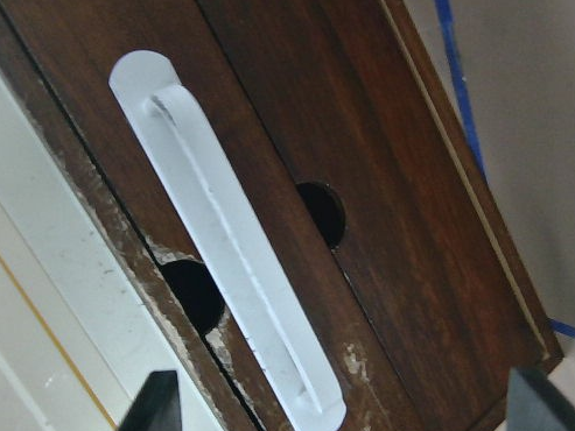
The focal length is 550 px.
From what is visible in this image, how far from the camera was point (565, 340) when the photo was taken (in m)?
0.344

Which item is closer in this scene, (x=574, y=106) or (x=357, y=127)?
(x=574, y=106)

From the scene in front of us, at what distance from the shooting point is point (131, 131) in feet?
0.814

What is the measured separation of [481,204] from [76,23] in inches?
9.29

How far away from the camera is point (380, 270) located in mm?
297

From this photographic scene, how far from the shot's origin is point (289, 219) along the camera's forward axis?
10.91 inches

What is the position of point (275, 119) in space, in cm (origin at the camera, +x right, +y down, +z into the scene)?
(-0.6, -4.8, 27.7)

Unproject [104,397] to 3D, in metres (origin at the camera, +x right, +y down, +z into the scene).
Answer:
(-0.081, 0.081, 0.242)

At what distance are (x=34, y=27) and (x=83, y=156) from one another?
57mm

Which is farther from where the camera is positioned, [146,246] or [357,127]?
[357,127]

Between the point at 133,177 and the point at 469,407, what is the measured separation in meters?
0.230

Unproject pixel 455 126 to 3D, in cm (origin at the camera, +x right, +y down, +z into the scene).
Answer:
(9.9, -5.2, 32.0)

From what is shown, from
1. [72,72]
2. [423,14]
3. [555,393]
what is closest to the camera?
[555,393]

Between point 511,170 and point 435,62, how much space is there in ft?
0.248

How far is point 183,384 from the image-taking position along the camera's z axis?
0.255m

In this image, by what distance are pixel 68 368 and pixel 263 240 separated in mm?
102

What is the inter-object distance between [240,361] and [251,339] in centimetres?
1.3

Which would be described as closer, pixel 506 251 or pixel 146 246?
pixel 146 246

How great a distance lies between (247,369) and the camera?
26.2cm

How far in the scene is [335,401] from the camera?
24.6 cm

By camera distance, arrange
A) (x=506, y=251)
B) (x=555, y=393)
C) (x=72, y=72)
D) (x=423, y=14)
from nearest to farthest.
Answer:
1. (x=555, y=393)
2. (x=72, y=72)
3. (x=423, y=14)
4. (x=506, y=251)

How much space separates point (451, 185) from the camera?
1.046ft

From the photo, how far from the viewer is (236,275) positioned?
245mm
